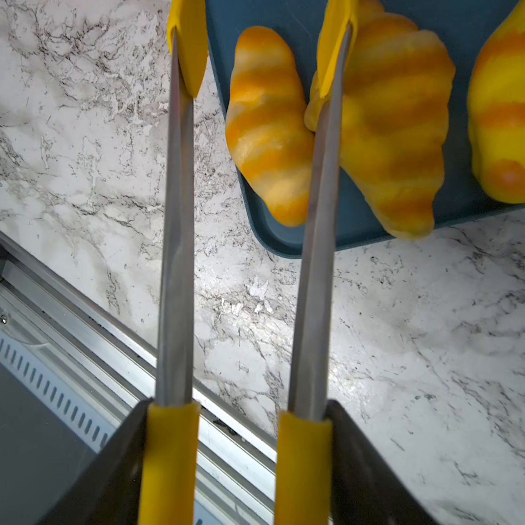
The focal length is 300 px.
* **jaw tip to the dark blue tray at (480, 12) distance:** 25.8cm
* **fingertip offset to the striped croissant at (268, 139):** 1.8cm right / 6.1cm up / 14.3cm forward
